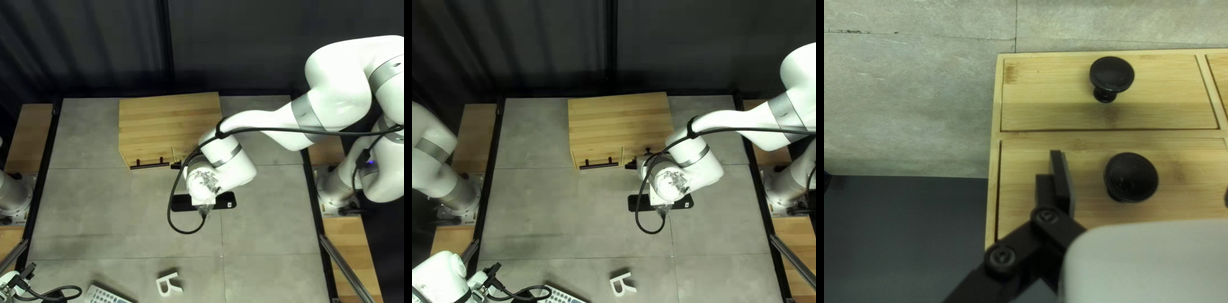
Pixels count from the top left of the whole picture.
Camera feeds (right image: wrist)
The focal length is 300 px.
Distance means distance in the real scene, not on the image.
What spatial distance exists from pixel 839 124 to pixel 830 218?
22.5 cm

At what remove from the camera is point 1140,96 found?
229 millimetres

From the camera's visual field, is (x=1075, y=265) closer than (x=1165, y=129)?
Yes

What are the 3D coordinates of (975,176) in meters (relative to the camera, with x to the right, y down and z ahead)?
(-0.085, 0.042, 0.511)

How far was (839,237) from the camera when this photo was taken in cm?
49.1

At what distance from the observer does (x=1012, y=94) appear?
0.764ft

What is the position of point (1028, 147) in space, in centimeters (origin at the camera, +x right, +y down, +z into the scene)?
(0.1, -0.3, 21.1)

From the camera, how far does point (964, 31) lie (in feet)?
0.781

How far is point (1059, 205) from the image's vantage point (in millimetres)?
113

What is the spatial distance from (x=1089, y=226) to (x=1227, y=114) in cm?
13.5

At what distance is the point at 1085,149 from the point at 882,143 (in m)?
0.310

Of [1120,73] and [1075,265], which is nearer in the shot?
[1075,265]

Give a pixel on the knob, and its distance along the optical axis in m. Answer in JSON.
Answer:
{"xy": [1131, 176], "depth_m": 0.177}

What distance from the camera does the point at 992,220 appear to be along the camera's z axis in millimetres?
189

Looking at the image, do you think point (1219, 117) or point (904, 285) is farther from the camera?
point (904, 285)

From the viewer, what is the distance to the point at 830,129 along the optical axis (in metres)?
0.374

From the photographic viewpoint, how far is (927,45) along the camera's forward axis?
0.251m

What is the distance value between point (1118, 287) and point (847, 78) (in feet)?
1.016
